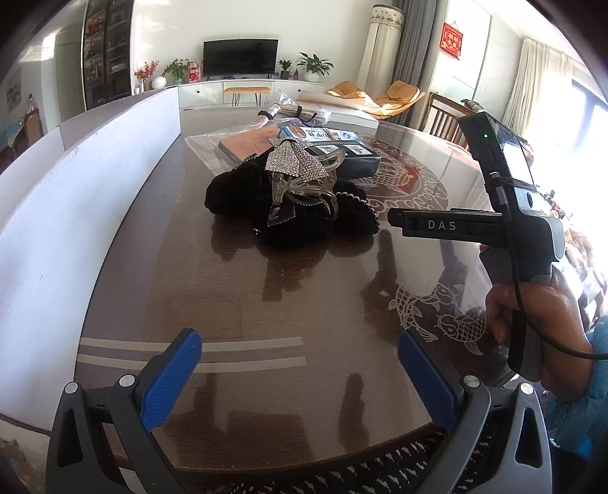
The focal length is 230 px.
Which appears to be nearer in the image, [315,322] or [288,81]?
[315,322]

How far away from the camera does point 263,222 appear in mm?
188

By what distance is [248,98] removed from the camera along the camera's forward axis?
2.143m

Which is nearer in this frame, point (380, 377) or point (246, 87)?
point (380, 377)

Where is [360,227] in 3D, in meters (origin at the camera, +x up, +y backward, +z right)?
(0.032, -0.201, 0.055)

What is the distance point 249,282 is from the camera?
0.543 ft

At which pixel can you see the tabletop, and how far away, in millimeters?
(227,304), 152 millimeters

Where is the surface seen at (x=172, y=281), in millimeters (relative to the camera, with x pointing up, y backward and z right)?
(-13, -156, -94)

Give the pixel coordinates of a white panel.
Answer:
(76, 198)

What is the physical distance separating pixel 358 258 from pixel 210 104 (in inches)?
114.91

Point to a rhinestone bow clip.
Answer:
[296,162]

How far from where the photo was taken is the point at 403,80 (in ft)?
6.186

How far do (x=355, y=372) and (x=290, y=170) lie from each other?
13.1cm

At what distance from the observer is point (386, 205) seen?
26.0 centimetres

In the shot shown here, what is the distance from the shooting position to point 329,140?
0.305m

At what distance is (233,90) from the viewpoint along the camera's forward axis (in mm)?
1930

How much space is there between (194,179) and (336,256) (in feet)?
0.626

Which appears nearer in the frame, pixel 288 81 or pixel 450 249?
pixel 450 249

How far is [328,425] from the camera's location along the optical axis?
10.7 cm

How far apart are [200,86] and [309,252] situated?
2.929 m
